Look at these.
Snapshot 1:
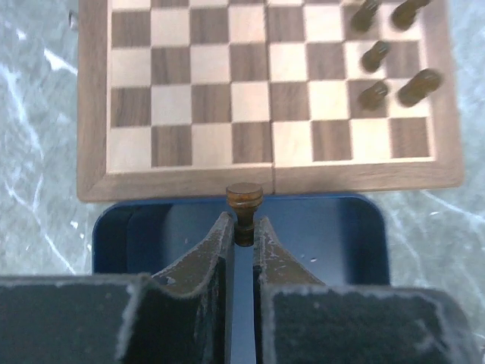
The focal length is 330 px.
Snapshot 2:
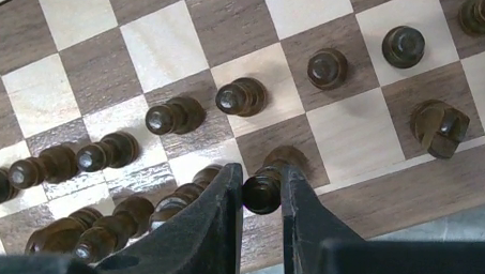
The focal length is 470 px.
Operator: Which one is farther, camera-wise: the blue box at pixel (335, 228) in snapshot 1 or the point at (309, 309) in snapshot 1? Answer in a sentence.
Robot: My answer is the blue box at pixel (335, 228) in snapshot 1.
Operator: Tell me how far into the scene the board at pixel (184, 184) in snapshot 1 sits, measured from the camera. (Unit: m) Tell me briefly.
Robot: Around 0.24 m.
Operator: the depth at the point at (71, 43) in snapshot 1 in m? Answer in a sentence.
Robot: The point at (71, 43) in snapshot 1 sits about 0.28 m away.
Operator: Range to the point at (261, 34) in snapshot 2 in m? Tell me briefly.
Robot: Somewhere near 0.18 m.
